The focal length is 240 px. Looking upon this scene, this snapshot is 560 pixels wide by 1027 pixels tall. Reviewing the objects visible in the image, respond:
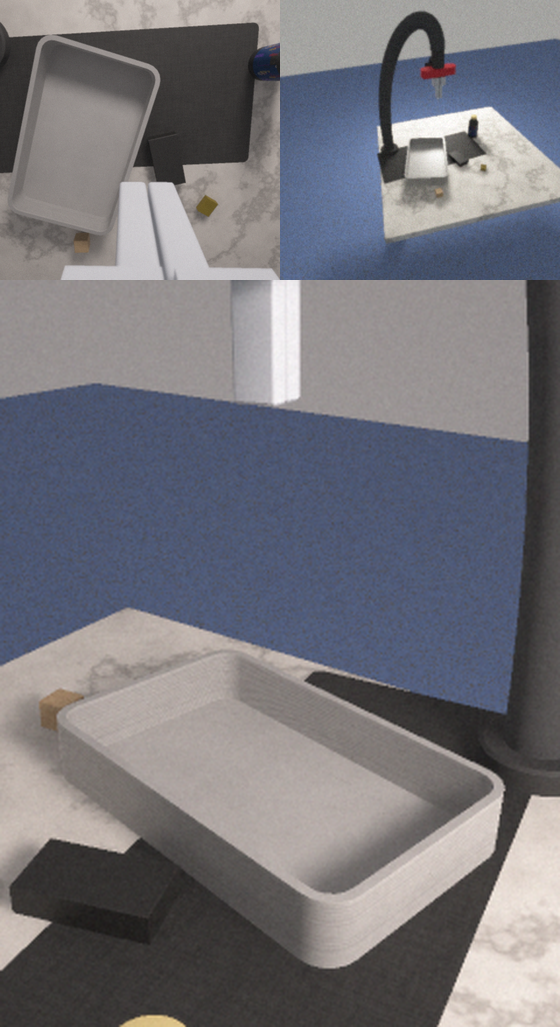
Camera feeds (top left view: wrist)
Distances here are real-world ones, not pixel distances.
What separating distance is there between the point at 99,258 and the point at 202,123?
0.322m

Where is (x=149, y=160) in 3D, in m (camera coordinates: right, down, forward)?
(0.016, 0.035, 0.416)

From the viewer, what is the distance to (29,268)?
18.08 inches

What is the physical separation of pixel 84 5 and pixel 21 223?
396 mm

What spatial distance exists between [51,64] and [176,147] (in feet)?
0.787

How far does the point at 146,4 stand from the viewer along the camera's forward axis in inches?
14.01

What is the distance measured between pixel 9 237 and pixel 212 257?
39.7 cm

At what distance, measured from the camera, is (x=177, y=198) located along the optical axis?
3.68 inches

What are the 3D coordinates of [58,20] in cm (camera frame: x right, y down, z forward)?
(-12.4, -18.2, 35.3)

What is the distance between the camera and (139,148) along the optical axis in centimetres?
41.0

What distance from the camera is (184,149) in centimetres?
41.5

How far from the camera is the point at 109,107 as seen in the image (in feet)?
1.269

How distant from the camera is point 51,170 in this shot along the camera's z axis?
0.408 metres

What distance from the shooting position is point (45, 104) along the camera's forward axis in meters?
0.379

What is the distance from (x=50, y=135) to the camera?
39.2 cm

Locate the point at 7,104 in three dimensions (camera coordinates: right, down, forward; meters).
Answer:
(-0.220, -0.059, 0.378)

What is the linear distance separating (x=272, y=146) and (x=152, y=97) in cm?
23.5
